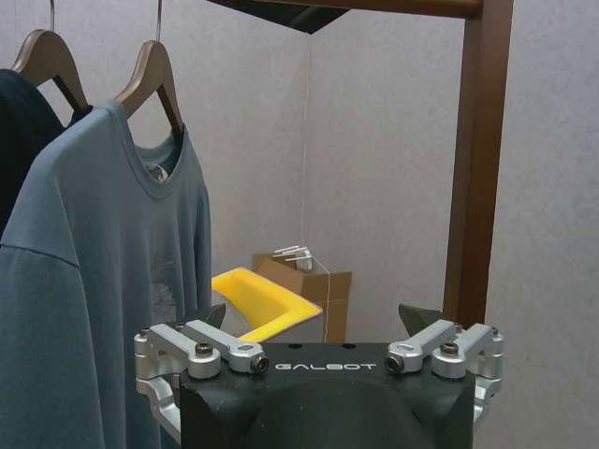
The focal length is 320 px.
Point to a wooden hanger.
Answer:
[154, 74]

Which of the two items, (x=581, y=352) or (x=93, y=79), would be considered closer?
(x=581, y=352)

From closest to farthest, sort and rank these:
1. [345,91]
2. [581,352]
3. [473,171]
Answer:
[473,171], [581,352], [345,91]

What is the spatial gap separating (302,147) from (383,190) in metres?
0.679

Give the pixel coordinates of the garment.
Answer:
[104,282]

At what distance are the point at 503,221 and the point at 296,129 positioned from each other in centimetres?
125.2

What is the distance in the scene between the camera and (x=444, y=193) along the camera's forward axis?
126.9 cm

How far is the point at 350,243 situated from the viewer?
170.1cm

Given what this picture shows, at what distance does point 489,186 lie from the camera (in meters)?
0.448

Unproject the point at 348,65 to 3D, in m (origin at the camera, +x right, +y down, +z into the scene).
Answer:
(0.258, -0.769, 1.697)

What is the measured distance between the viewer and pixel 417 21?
1.326m

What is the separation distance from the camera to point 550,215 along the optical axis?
97.4cm

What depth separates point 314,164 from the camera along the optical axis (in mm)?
1941

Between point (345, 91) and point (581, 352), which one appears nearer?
point (581, 352)

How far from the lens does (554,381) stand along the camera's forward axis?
0.963 meters

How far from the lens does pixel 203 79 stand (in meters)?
1.731

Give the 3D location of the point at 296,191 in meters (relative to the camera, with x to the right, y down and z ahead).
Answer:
(-0.019, -0.125, 2.005)

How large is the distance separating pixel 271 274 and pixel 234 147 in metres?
0.752

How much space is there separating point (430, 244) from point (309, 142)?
3.236 feet
